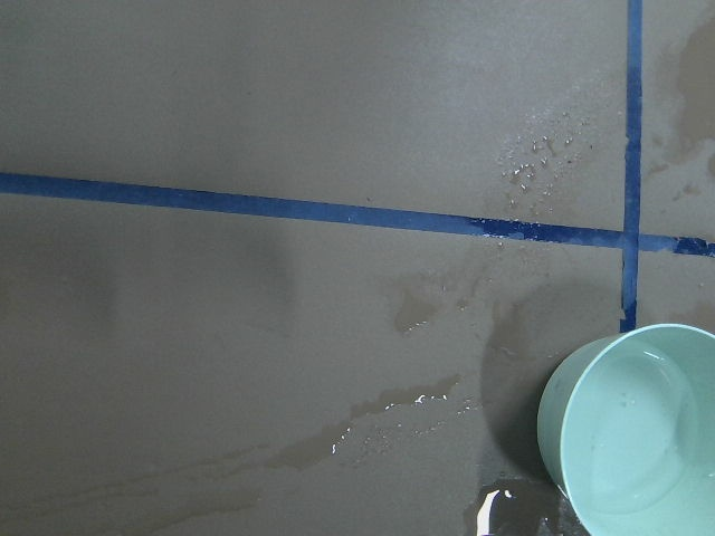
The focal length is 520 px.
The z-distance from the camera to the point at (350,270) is 0.276m.
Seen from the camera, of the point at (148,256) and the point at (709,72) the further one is the point at (709,72).
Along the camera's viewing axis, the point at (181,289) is 0.261m out.
